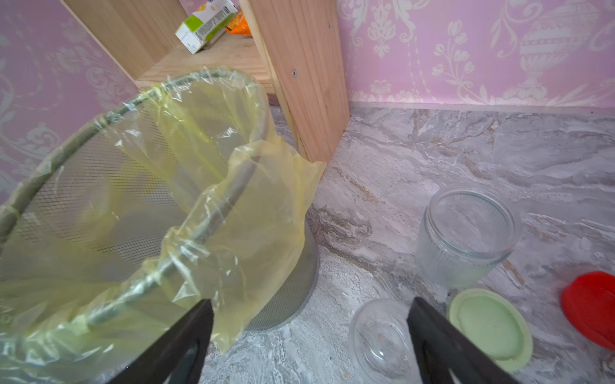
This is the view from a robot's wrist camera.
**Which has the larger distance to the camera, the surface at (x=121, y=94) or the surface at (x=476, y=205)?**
surface at (x=121, y=94)

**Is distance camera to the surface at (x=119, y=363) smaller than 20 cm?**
Yes.

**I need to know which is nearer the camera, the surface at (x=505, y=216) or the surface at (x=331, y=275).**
surface at (x=505, y=216)

